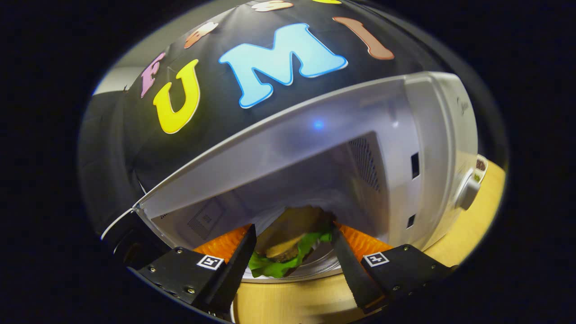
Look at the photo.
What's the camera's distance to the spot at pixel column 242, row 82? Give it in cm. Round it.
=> 38 centimetres.
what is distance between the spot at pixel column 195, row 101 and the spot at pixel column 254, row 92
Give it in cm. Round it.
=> 24 centimetres.
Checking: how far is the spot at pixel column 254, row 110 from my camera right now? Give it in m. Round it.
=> 0.42 metres.
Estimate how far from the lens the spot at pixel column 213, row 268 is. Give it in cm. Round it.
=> 6 centimetres.
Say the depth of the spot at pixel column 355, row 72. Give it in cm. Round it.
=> 33 centimetres.
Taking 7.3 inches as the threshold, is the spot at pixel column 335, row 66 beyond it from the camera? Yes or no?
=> Yes.
